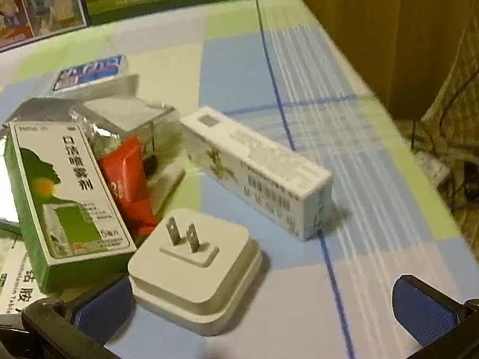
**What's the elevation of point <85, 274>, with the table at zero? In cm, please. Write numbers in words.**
Three centimetres

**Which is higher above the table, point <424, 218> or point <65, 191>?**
Point <65, 191>

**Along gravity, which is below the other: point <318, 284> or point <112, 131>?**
Point <318, 284>

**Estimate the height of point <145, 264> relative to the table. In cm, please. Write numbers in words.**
Three centimetres

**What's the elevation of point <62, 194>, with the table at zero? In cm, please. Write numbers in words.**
Six centimetres

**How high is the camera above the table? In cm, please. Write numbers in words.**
Twenty centimetres

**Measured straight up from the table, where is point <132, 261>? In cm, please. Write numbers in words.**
Three centimetres

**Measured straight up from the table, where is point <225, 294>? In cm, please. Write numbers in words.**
Two centimetres

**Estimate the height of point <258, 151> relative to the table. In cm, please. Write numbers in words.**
Four centimetres

